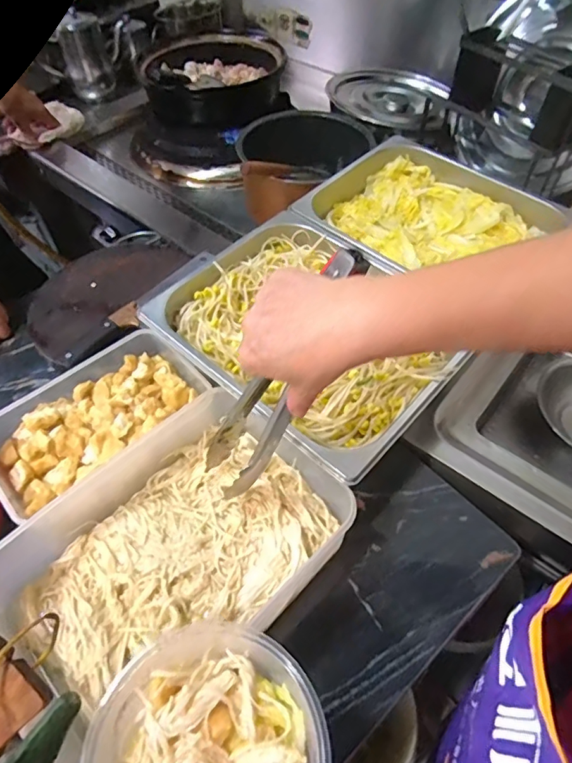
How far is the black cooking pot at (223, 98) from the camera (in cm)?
106.6
